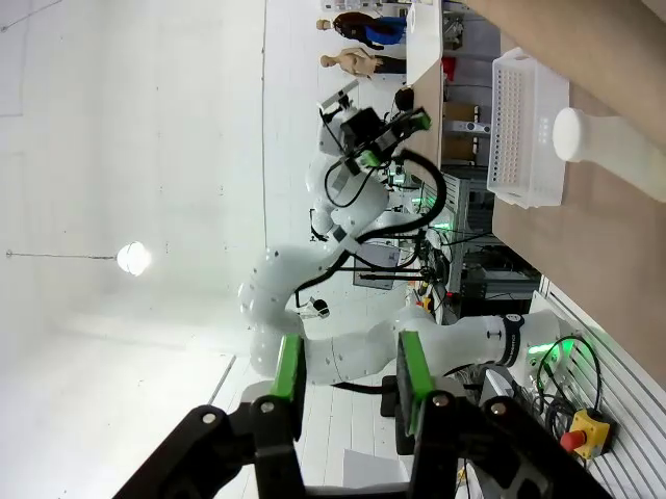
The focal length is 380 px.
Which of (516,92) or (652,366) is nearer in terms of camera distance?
(652,366)

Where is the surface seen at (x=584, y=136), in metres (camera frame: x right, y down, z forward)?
(0.226, -0.108, 0.279)

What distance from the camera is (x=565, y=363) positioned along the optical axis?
0.730 metres

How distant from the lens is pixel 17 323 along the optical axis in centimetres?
297.6

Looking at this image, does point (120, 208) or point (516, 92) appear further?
point (120, 208)

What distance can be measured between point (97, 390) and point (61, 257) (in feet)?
6.141

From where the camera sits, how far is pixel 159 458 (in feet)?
0.260

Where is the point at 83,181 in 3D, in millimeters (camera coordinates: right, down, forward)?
(-3030, -887, 3759)

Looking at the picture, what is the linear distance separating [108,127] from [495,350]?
4710 millimetres

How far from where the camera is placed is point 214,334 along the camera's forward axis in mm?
3819

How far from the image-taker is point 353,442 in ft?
8.492

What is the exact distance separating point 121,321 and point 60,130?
7.590 ft

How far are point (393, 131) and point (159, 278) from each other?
4759 millimetres

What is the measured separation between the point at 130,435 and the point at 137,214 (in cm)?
286.2

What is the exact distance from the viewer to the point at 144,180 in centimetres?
414.4

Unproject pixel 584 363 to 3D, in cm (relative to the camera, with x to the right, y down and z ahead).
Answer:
(53.0, 23.1, 66.0)

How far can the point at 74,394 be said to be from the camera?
8.300 feet

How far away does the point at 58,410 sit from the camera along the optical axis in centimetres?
231.9

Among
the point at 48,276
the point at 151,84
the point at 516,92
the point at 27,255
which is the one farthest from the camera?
the point at 151,84

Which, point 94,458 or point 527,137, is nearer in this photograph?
point 527,137

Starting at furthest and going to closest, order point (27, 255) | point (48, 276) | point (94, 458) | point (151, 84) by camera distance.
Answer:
point (151, 84)
point (48, 276)
point (27, 255)
point (94, 458)

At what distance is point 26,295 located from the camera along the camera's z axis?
3.118 metres

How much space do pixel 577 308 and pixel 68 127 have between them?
476.6cm
